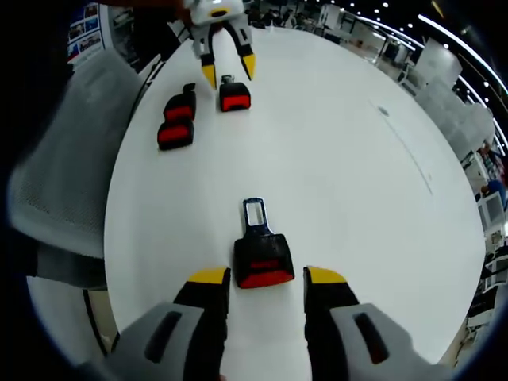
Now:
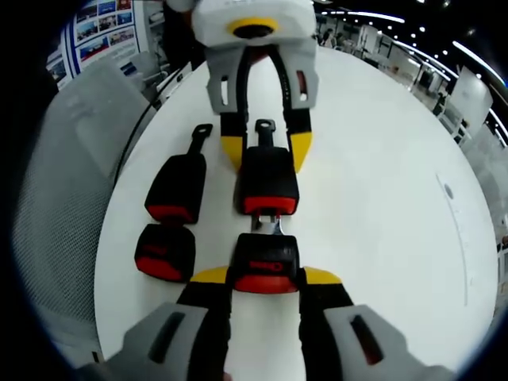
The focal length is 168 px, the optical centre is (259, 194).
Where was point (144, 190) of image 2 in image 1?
[154, 118]
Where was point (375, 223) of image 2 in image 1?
[304, 112]
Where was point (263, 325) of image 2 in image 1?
[238, 156]
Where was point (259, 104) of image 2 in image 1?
[223, 69]
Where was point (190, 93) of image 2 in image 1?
[172, 70]
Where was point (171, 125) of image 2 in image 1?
[164, 88]
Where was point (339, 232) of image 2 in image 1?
[278, 114]
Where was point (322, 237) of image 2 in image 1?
[268, 116]
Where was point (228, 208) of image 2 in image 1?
[211, 111]
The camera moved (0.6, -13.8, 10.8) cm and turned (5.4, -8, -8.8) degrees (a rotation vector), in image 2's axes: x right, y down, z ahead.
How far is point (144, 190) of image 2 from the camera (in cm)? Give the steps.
Same point in image 1: (154, 118)
Lens distortion: too large to triangulate
Depth ~ 17.4 cm
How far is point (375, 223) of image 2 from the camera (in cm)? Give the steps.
Same point in image 1: (304, 112)
Lens distortion: too large to triangulate
Depth ~ 15.6 cm
